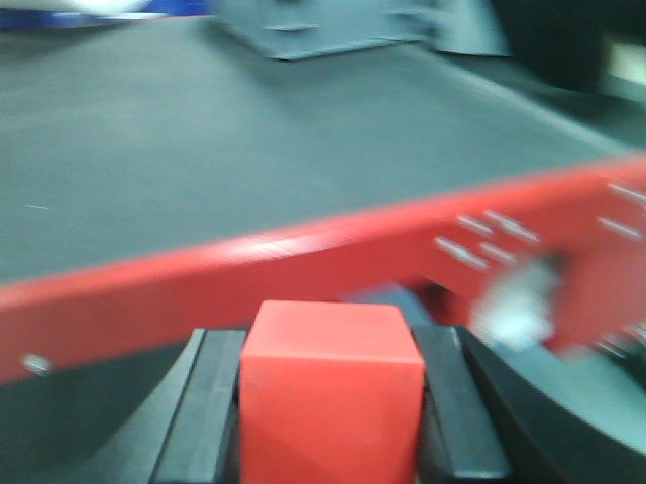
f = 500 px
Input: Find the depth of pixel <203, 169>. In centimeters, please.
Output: 64.5
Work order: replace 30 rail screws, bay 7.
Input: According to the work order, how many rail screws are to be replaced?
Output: The work order says to replace 30 rail screws.
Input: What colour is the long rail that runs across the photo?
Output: The long rail is red.
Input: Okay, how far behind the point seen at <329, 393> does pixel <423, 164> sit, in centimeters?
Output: 55.6
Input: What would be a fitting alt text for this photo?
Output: A close-up of a red block between dark gripper jaws, with a red rail and a dark green surface behind it.
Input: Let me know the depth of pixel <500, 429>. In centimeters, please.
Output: 8.1
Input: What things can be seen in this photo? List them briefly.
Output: A block, gripper jaws, a dark flat surface and a long rail.
